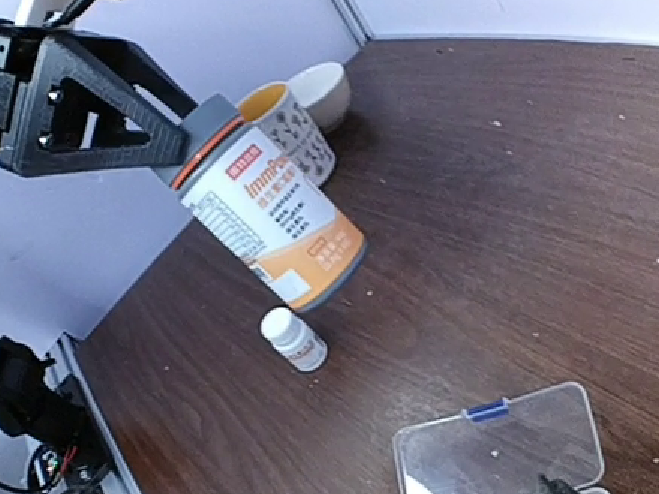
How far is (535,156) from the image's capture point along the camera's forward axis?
0.465 metres

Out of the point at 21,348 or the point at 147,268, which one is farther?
the point at 147,268

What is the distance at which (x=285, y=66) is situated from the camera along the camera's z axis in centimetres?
81.7

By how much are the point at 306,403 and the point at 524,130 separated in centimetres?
34.6

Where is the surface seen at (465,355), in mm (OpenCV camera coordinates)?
(103, 82, 370)

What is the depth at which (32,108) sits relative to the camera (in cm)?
18.9

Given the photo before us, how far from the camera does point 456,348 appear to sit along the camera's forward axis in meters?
0.378

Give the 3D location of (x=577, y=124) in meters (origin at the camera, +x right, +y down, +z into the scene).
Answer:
(0.251, -0.123, 0.462)

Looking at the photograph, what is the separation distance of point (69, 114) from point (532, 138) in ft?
1.406

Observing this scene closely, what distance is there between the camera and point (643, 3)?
46.3 centimetres

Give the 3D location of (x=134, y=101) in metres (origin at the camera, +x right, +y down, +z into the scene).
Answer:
(-0.083, -0.062, 0.199)

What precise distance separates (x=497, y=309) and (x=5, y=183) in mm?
628

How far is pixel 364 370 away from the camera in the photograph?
0.407 metres

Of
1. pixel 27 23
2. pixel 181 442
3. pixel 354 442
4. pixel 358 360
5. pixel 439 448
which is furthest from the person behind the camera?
pixel 181 442

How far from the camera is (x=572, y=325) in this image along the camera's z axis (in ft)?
1.107

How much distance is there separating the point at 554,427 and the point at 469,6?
596 millimetres

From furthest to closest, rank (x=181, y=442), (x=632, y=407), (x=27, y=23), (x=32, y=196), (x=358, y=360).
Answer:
(x=32, y=196) > (x=181, y=442) > (x=358, y=360) > (x=632, y=407) > (x=27, y=23)

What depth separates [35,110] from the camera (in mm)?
189

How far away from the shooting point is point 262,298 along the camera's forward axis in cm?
53.1

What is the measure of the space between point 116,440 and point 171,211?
0.384 meters

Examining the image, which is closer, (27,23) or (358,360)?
(27,23)

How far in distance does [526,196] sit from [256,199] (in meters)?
0.298
